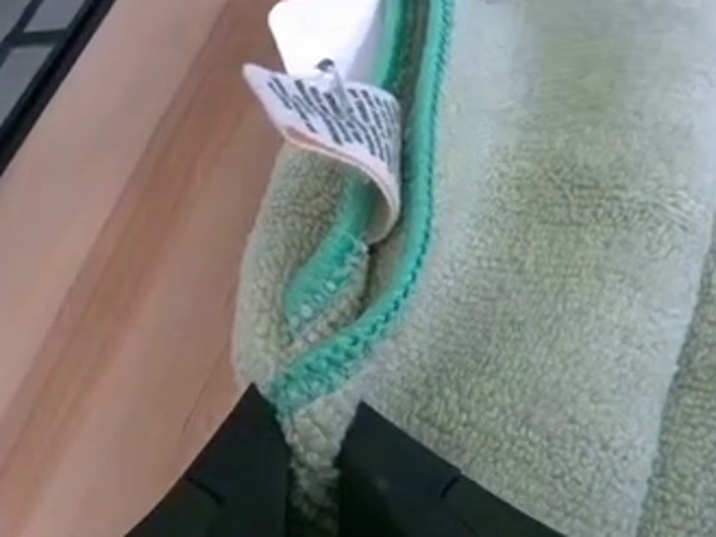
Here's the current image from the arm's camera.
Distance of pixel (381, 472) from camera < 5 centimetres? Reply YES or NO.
NO
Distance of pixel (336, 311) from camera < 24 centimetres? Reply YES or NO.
YES
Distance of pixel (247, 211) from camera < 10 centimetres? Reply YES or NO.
NO
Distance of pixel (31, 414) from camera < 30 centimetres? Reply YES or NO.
YES
